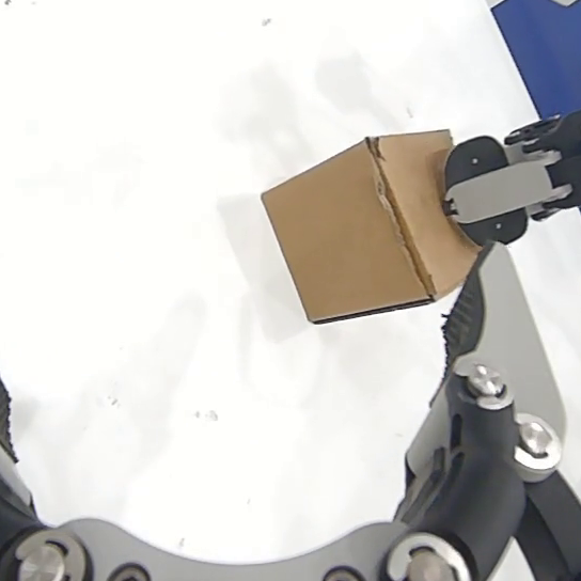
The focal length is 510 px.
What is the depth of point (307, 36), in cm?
37.9
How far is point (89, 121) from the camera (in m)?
0.248
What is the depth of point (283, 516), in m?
0.249
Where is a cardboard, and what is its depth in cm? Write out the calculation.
Pixel: (363, 232)
Edges: (351, 146), (389, 309)
Apparent span = √((389 - 351)² + (309 - 146)²) = 167 px
Real span ≈ 8.5 cm
Depth = focal length × real span / apparent span = 510 × 8.5 / 167 = 26.0 cm
